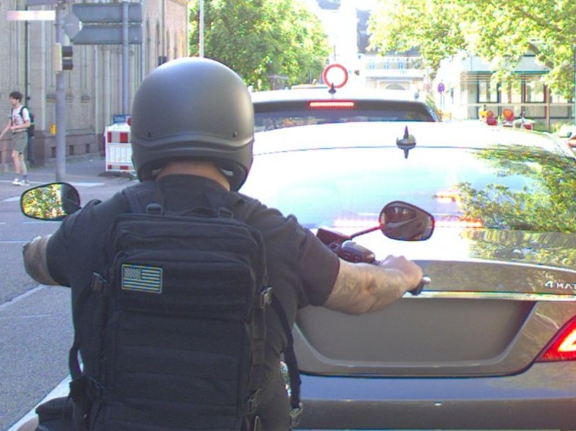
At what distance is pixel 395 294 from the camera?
5457mm

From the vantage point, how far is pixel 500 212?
8.72m

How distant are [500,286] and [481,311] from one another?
104 mm

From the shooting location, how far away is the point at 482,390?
7959 mm

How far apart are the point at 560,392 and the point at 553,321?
8.9 inches

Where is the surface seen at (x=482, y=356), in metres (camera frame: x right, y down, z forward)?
(0.62, 0.44, 7.95)

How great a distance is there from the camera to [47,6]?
199 ft

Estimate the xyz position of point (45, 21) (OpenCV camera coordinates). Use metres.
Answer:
(-5.81, -4.62, 60.29)

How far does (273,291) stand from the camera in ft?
16.1

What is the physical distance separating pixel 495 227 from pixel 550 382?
0.85 meters

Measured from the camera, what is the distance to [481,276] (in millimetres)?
7947

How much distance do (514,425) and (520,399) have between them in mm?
187

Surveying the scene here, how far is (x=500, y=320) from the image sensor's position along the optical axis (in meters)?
7.93

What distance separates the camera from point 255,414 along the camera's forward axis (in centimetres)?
484

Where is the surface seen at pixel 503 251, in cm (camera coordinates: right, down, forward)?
(70, 12, 809)

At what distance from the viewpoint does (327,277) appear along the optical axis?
5.11m
